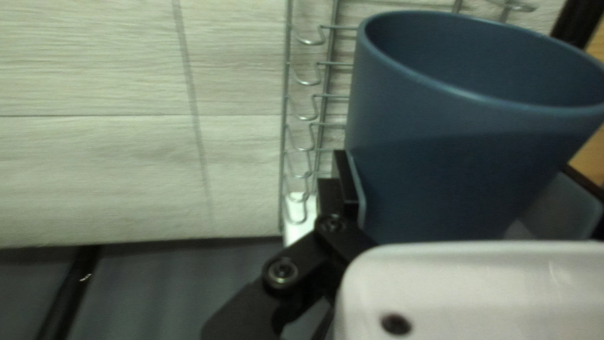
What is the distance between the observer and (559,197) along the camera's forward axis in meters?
0.13

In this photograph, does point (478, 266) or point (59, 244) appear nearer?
point (478, 266)

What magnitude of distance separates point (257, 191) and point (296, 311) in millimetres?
257

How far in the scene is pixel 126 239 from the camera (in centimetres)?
37.5

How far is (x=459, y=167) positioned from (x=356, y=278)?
0.158 ft

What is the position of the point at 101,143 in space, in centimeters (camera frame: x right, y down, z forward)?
(-17.5, -2.4, 29.9)

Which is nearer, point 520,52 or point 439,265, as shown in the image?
point 439,265

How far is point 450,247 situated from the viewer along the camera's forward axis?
0.08m

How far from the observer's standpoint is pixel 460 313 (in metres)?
0.07

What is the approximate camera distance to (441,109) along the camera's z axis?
91 mm

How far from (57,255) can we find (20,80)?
291 mm

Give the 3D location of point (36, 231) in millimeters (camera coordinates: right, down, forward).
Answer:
(-275, 64, 355)

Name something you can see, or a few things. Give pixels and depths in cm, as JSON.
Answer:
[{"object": "blue cup", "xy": [440, 170], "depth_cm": 10.2}]

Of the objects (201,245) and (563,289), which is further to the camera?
(201,245)

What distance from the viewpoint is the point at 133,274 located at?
0.42 metres

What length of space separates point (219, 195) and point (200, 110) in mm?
99

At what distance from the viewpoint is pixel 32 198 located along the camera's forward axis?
32.8 cm

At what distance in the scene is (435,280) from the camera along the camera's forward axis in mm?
72
